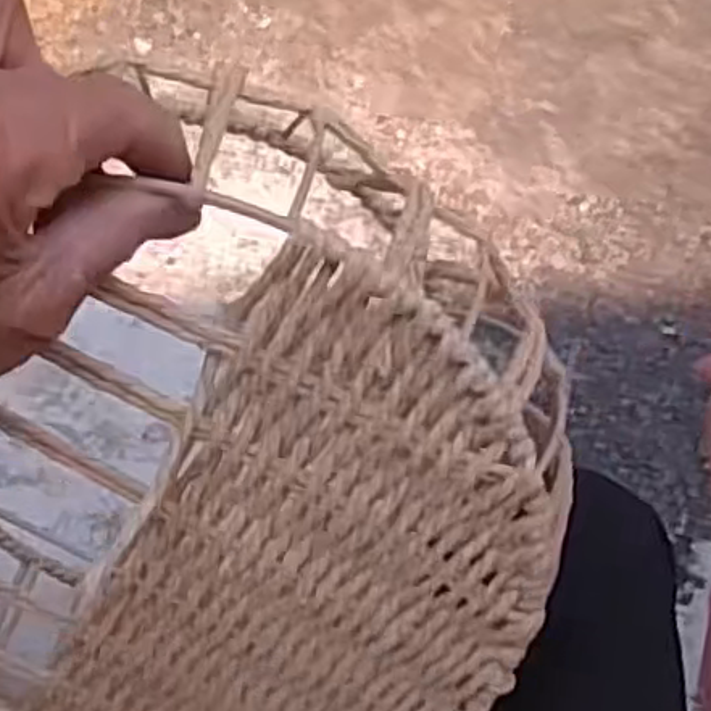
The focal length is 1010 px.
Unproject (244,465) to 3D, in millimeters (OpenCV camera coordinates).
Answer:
(-35, 35, 313)

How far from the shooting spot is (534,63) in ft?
5.258

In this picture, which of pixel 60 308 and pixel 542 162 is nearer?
pixel 60 308

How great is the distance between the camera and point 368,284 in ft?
0.919

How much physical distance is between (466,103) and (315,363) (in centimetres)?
131.5

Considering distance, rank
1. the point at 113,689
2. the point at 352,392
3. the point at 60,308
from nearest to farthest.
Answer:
the point at 60,308, the point at 352,392, the point at 113,689

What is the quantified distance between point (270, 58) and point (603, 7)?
0.536 meters

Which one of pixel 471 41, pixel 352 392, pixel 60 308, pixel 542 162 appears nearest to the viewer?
pixel 60 308

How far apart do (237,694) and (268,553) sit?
0.071 meters

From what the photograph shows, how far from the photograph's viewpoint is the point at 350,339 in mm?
291

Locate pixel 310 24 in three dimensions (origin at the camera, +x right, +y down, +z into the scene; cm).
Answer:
(-7.8, -50.3, 161.7)

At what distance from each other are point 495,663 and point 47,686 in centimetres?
16.6

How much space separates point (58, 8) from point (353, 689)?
1447 millimetres

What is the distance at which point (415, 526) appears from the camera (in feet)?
1.069

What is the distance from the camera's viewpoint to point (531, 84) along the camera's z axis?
5.173 ft

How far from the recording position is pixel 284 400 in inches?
11.85

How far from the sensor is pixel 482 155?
4.761 ft

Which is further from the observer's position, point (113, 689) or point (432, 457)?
point (113, 689)

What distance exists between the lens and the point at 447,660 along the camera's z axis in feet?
1.166

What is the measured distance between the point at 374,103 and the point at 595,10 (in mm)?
403

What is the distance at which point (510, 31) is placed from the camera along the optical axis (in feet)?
5.405

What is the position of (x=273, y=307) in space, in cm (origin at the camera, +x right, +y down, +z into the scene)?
(-2.4, -1.3, 28.5)

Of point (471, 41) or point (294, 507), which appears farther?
point (471, 41)
